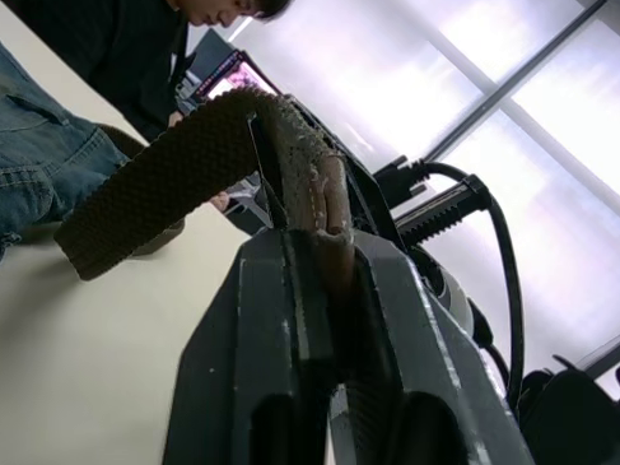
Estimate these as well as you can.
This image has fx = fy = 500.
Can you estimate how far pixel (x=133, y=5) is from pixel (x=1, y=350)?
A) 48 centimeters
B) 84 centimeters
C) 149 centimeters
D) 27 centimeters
B
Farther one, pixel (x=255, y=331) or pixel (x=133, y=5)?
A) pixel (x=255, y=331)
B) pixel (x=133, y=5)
B
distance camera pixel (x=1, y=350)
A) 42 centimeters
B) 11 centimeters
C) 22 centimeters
C
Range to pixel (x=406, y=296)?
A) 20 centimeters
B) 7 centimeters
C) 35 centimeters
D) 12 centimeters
B
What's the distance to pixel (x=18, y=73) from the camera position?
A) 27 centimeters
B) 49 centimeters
B
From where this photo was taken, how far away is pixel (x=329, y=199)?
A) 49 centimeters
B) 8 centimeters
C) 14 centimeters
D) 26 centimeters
B
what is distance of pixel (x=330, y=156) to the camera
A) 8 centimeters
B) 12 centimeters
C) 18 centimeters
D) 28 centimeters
A
